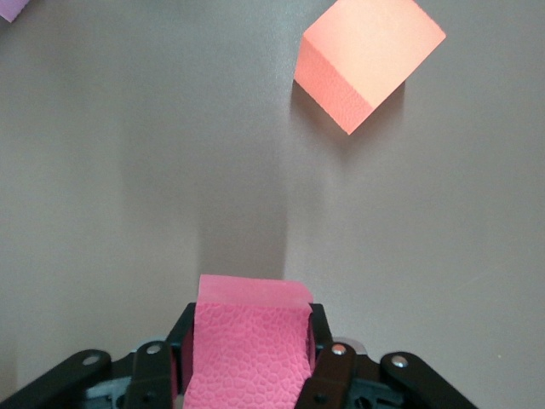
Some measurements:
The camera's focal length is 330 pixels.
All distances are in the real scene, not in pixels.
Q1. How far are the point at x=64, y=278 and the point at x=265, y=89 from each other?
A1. 20.4 cm

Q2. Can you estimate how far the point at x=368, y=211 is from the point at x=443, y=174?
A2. 6.3 cm

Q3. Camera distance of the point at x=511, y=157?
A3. 24.7 cm

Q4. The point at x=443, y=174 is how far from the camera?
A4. 24.6 cm

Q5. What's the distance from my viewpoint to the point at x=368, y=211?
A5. 24.5 cm

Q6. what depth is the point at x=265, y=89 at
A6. 24.6 cm

